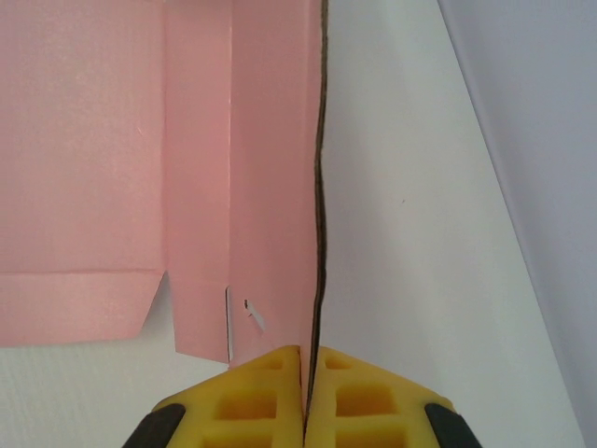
Is the camera more than 33 cm away from the paper box seen at (112, 140)? (yes/no)
No.

At what distance from the camera does pixel (406, 111) appear? Measure in cm. Use a full sentence.
Pixel (406, 111) sits 36.7 cm from the camera.

Is it the case that pixel (542, 408) is closer to the camera than pixel (163, 368)? (yes/no)
No.

